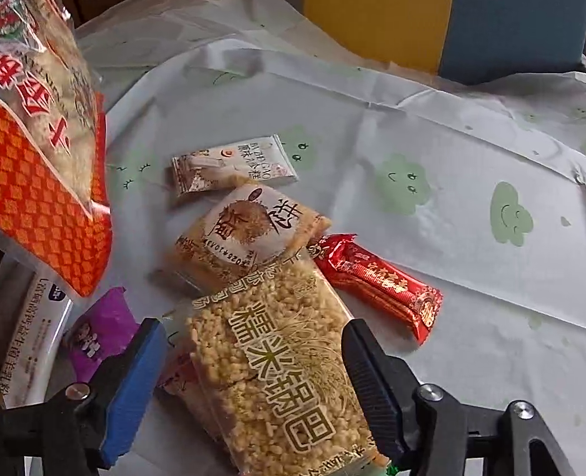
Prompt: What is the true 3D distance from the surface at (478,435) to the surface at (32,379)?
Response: 205 mm

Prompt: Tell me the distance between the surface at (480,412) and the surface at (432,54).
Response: 865 mm

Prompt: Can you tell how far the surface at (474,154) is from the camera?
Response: 279 mm

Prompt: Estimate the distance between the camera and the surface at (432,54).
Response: 708 mm

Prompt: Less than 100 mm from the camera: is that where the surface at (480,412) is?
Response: yes

